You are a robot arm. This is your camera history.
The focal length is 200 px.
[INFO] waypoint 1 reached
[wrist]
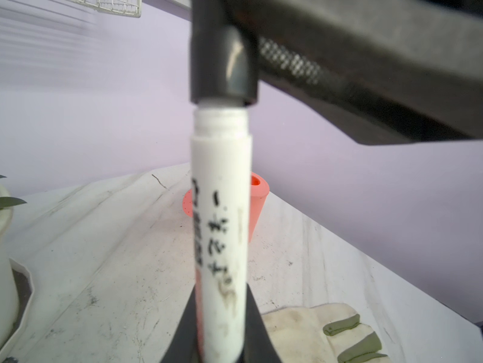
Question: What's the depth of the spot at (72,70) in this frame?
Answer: 0.328 metres

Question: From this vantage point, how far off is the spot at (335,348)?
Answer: 0.294 metres

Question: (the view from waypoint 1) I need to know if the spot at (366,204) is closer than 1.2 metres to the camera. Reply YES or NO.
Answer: YES

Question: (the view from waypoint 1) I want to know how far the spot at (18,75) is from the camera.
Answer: 0.280 metres

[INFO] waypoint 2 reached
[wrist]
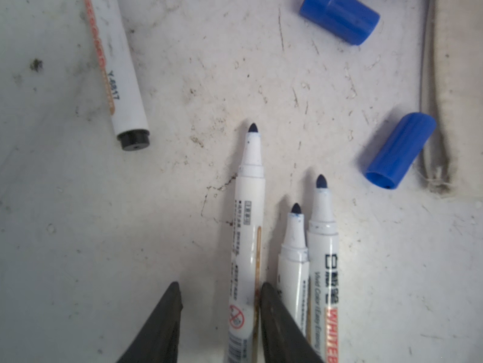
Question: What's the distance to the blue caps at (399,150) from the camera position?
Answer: 0.101 metres

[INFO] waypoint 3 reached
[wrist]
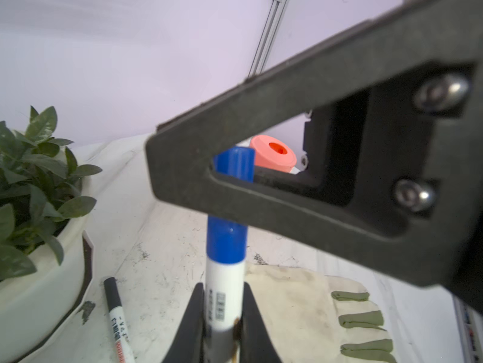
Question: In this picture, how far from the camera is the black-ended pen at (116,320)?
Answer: 0.211 metres

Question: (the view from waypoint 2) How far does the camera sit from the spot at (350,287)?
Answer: 0.109 metres

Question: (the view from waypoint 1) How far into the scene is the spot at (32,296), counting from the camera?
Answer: 0.227 metres

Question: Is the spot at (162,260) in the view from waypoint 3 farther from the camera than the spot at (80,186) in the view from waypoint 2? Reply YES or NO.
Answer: YES

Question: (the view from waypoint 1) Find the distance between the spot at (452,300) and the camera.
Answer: 0.476 metres

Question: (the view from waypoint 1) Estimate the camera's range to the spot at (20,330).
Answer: 0.194 metres

